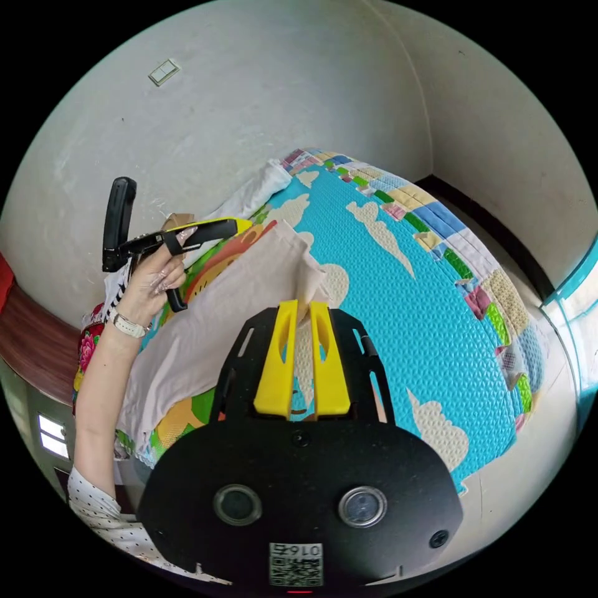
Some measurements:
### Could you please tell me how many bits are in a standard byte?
Eight bits

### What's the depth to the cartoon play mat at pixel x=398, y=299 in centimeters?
It's roughly 22.5 cm from the lens.

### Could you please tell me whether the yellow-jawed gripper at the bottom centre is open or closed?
Nearly closed

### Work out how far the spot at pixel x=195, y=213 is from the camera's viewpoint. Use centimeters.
84.2 cm from the camera.

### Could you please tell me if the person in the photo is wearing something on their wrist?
Yes, there is a pale watch-like band on the person's wrist.

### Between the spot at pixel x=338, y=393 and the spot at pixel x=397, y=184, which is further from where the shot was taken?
Probably the spot at pixel x=397, y=184.

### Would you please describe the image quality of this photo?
The photo is bright and fairly sharp, with strong fisheye distortion and black corners.

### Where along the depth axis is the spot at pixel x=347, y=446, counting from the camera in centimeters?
The spot at pixel x=347, y=446 sits about 4.2 cm away.

